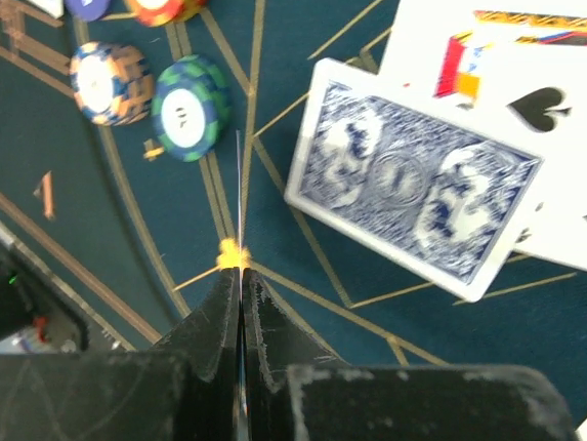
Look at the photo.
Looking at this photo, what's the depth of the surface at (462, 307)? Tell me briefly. Depth: 17.4 cm.
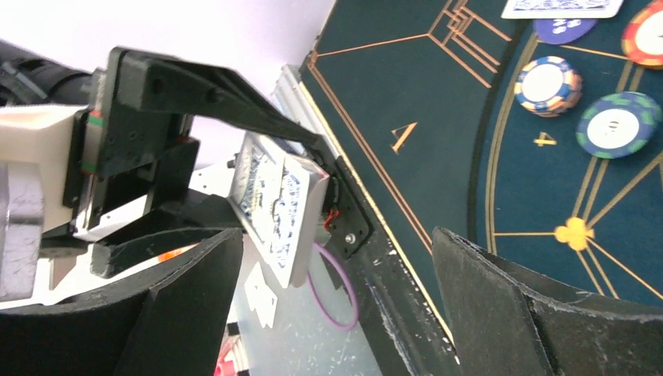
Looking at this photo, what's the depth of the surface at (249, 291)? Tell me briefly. Depth: 73.3 cm.
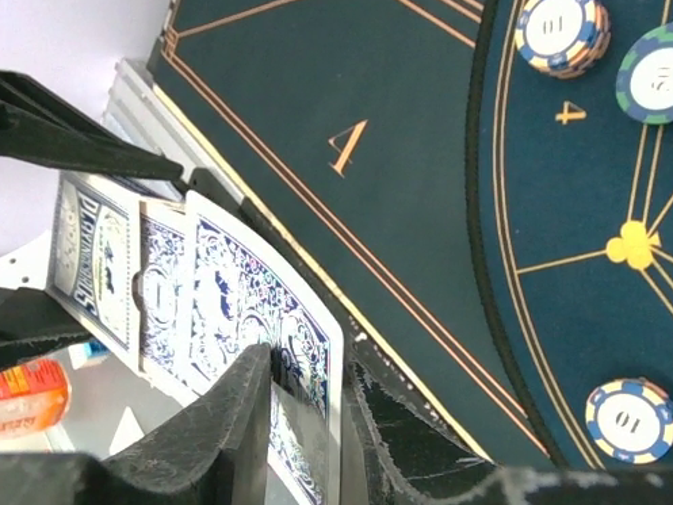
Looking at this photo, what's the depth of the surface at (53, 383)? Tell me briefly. Depth: 75.9 cm.
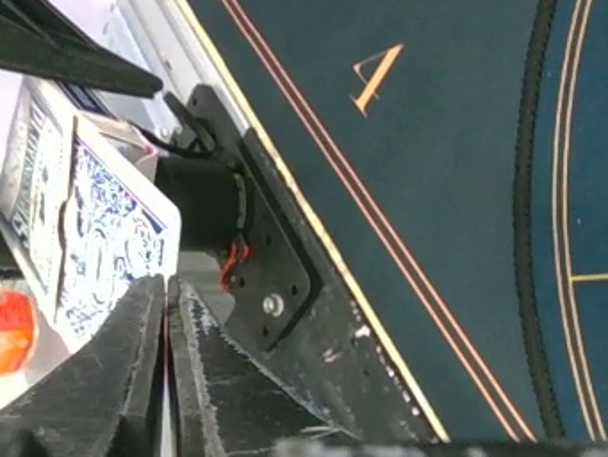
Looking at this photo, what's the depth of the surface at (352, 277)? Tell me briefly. Depth: 44.7 cm.
